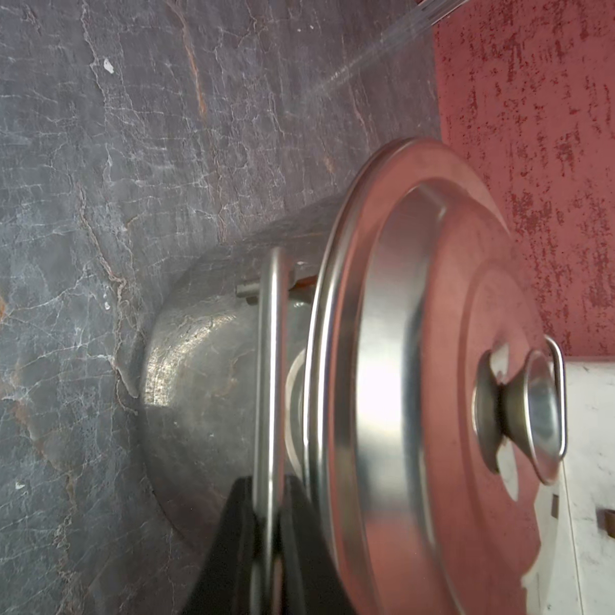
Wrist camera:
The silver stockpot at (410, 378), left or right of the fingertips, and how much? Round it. Approximately 5 centimeters to the right.
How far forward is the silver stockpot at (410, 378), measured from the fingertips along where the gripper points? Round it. About 3 centimeters along the axis.
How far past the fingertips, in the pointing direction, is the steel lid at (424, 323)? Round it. Approximately 4 centimeters.
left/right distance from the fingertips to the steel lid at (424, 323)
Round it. It comes to 5 centimeters to the right.
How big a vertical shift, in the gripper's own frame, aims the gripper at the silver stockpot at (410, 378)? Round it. Move 2 centimeters up.
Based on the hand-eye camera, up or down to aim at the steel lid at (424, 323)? Go up to aim at the steel lid at (424, 323).
